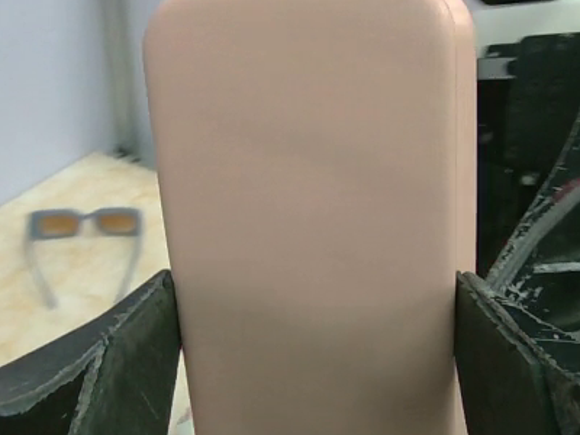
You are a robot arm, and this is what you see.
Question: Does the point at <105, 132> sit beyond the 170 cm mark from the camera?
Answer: No

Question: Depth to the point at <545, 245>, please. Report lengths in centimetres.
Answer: 17.3 cm

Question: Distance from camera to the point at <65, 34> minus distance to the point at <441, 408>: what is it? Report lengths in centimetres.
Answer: 71.3 cm

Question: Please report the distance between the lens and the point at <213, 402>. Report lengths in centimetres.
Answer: 14.6 cm

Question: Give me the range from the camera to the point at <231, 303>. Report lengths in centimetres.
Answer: 13.8 cm

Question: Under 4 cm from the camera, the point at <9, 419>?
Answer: No

